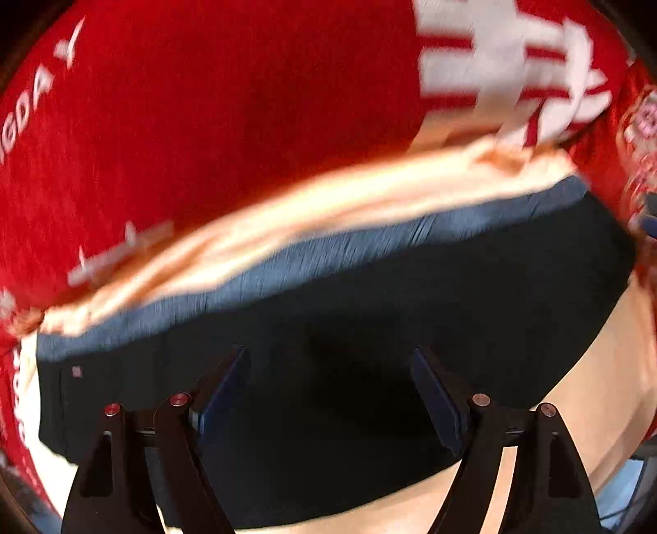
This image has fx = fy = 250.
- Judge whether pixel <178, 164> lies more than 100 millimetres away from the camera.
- Yes
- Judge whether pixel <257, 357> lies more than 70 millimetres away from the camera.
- Yes
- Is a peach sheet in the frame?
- Yes
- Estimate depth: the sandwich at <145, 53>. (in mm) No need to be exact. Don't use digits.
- Can't see any sandwich
